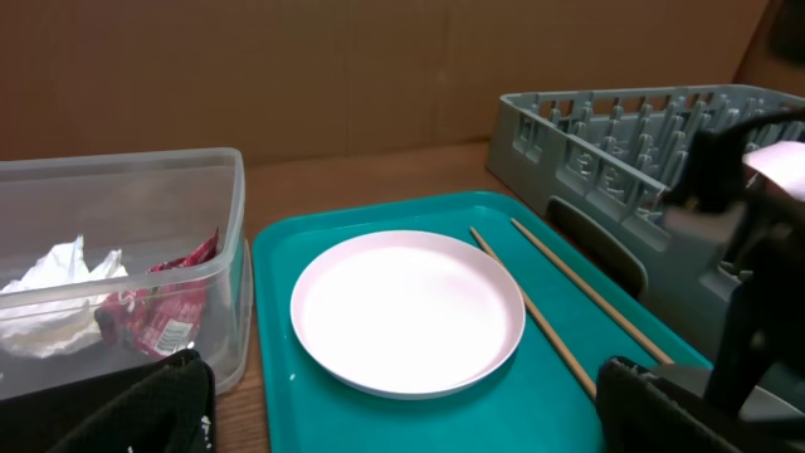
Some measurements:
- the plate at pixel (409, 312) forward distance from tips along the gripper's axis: 203 millimeters
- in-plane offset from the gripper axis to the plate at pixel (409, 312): right by 5 millimeters, down by 140 millimeters
